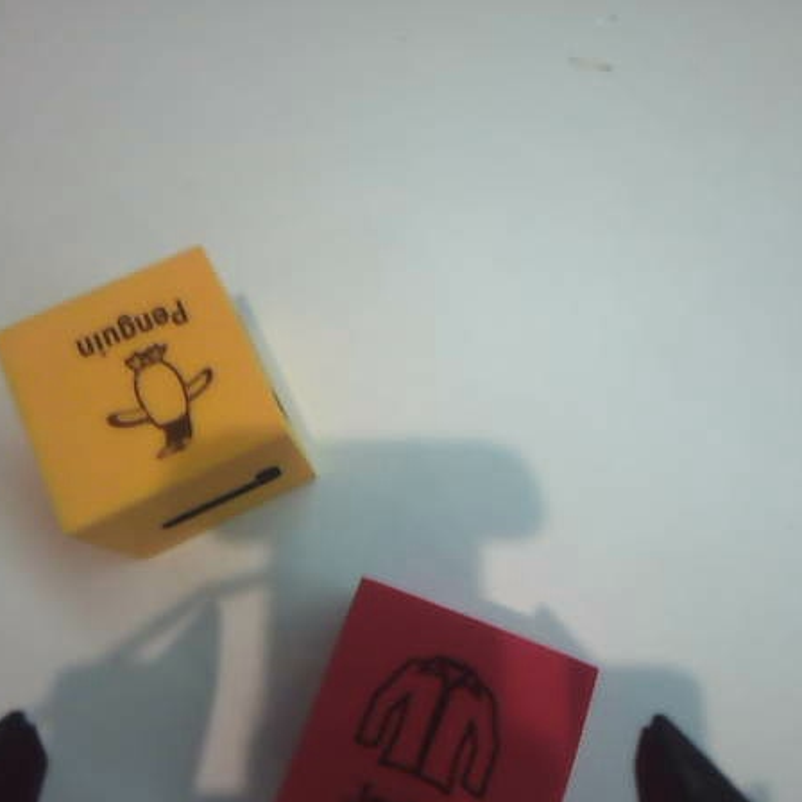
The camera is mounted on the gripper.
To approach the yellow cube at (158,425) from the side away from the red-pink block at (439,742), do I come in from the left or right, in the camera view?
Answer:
left
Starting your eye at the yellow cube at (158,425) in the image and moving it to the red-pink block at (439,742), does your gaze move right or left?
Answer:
right
